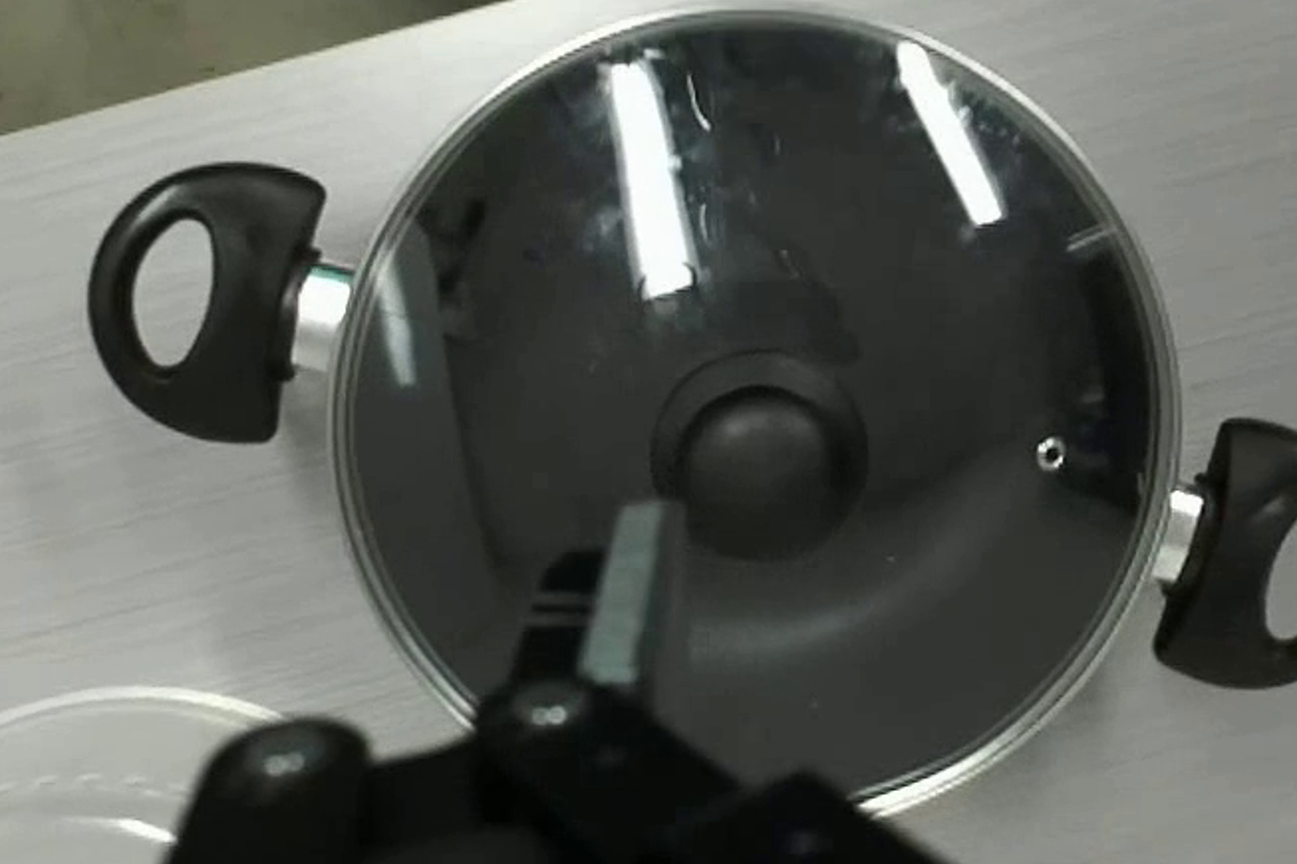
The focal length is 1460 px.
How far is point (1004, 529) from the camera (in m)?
0.459
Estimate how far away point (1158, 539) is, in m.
0.436
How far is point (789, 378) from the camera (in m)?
0.396
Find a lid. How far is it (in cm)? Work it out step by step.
Pixel: (753, 277)
Edges: (355, 291), (1160, 485)
Span in the image = √((1160 − 355)² + (485 − 291)²) = 828 px
True span ≈ 24.7 cm
Distance from the camera = focal length × true span / span in the image = 1460 × 24.7 / 828 = 43.6 cm
